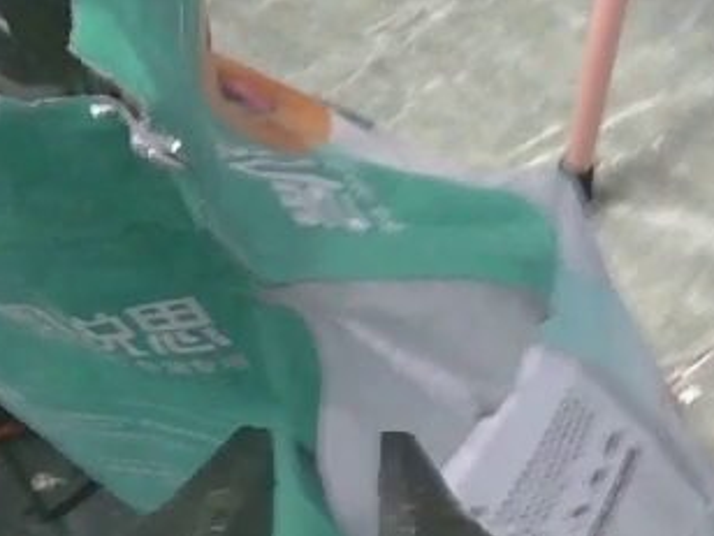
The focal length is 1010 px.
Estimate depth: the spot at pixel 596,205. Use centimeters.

49.1 cm.

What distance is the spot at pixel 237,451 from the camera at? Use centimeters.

13.1 cm.

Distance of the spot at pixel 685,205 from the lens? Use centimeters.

47.0 cm.

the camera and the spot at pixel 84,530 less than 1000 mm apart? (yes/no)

Yes.

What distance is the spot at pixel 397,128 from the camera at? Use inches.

22.4 in.

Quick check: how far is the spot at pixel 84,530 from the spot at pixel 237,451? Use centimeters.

46.1 cm.

